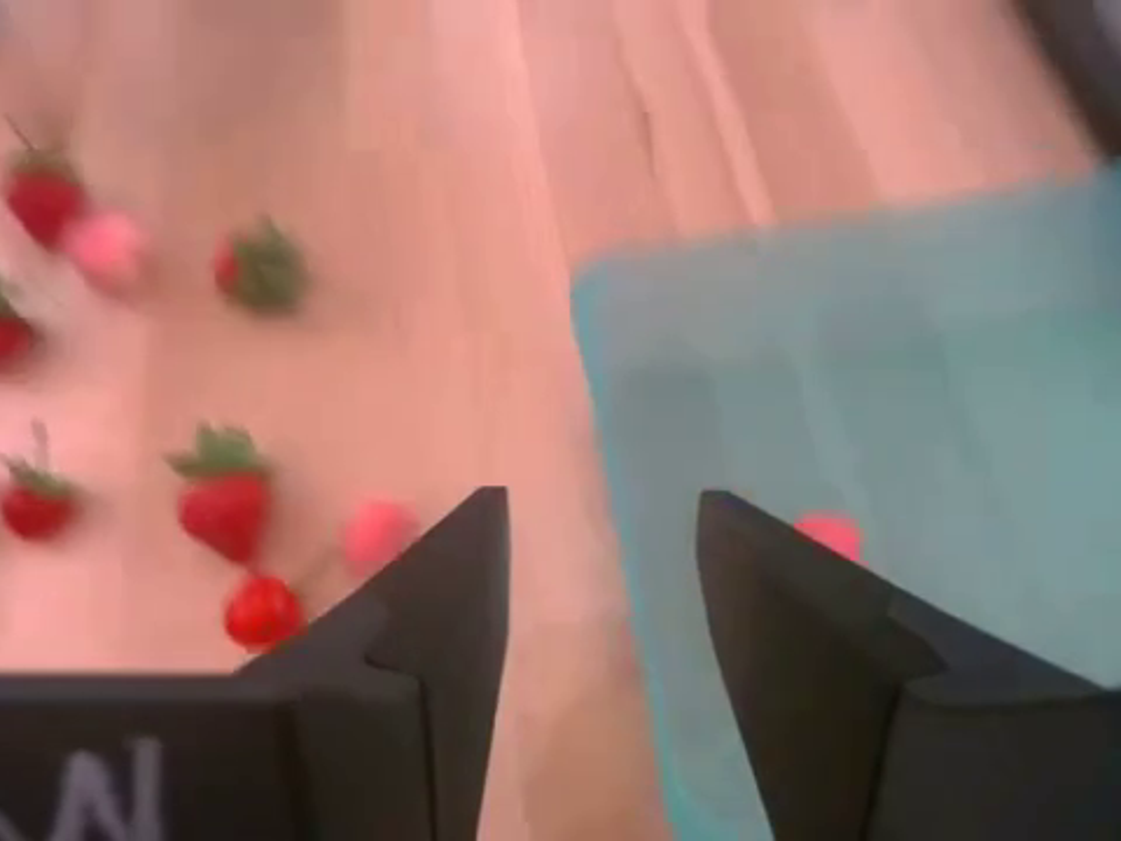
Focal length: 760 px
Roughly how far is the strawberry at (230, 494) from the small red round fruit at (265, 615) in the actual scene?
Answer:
Close to 4.5 centimeters.
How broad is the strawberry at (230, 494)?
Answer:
The strawberry at (230, 494): about 3.1 centimeters.
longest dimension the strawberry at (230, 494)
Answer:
4.6 centimeters.
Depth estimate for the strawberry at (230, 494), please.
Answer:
27.0 centimeters from the camera.
